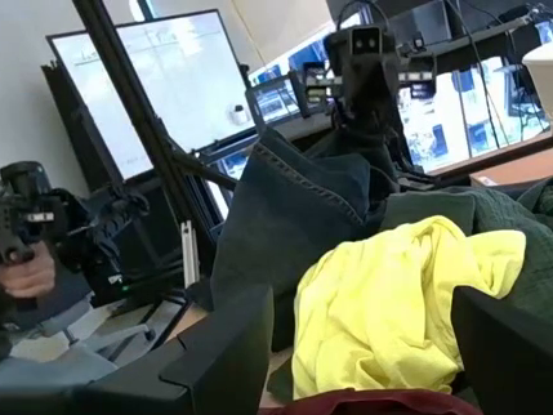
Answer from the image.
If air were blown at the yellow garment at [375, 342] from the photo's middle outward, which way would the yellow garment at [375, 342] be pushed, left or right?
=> right
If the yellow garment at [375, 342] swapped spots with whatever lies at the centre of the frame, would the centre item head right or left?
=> right
